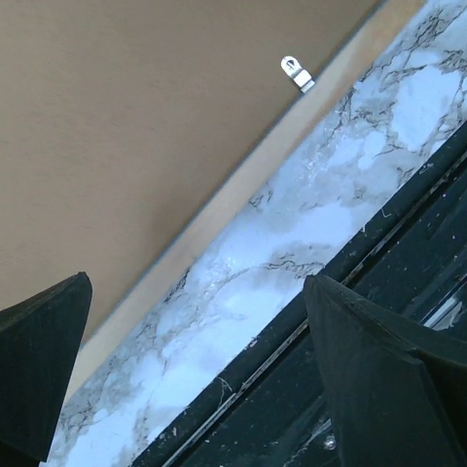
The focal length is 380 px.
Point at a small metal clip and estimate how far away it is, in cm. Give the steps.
Pixel: (290, 65)
Opposite edges: (284, 58), (310, 88)
Apparent size = √((310 − 284)² + (88 − 58)²) = 40 px
True size ≈ 2.5 cm
Depth = focal length × true size / apparent size = 380 × 2.5 / 40 = 23.8 cm
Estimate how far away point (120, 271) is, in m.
0.26
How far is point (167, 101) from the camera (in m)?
0.24
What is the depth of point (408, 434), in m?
0.07
